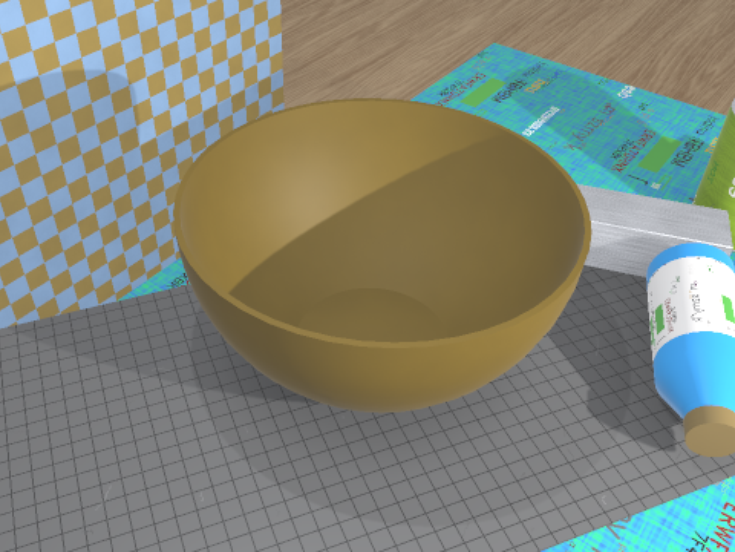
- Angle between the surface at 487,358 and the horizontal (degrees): 82°
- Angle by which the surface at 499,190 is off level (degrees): 72°
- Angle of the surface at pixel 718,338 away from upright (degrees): 89°
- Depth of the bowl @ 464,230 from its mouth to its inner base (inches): 5 inches
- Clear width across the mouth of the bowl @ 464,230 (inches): 9 inches
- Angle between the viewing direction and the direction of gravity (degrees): 49°
